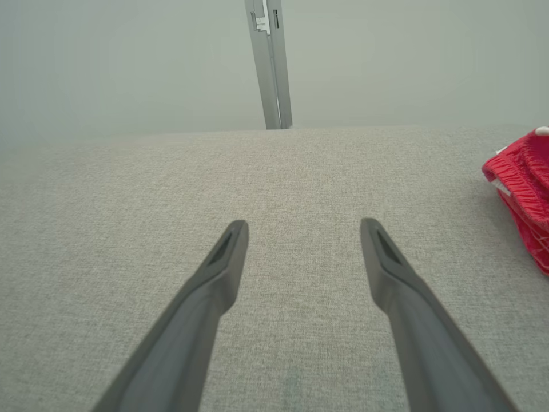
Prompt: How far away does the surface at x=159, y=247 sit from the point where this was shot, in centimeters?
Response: Around 24.1 cm

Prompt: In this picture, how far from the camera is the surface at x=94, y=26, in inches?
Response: Around 26.5 in

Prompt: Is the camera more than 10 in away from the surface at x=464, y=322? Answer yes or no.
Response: No

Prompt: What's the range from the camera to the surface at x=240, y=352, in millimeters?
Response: Around 169 mm

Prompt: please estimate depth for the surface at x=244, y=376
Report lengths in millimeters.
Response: Around 159 mm

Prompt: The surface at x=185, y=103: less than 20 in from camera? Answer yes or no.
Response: No

